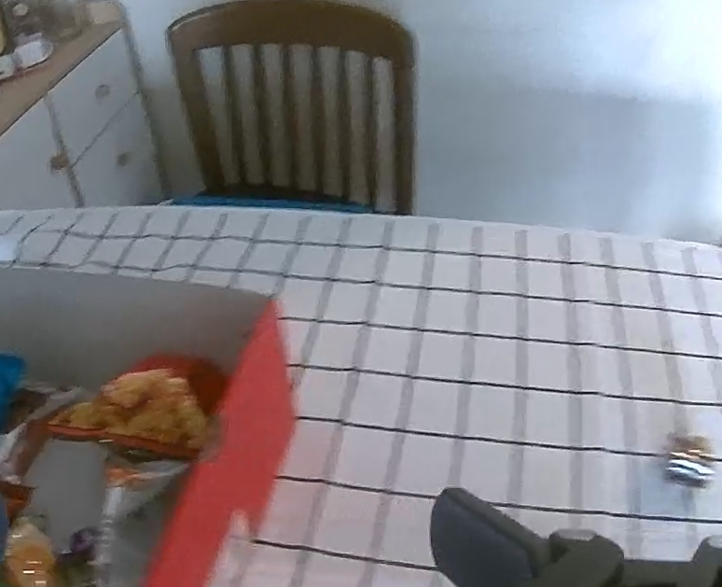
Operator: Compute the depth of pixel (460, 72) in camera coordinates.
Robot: approximately 114.8 cm
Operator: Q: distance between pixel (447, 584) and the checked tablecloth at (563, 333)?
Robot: approximately 21.4 cm
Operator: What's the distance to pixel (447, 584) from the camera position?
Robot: approximately 35.0 cm
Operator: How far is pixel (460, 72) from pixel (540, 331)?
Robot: approximately 76.8 cm
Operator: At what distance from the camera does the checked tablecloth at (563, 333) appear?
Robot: approximately 49.3 cm
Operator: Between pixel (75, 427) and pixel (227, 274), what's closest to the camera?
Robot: pixel (75, 427)
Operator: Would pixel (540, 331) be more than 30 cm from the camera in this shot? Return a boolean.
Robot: true
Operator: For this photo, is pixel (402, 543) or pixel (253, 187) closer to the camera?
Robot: pixel (402, 543)
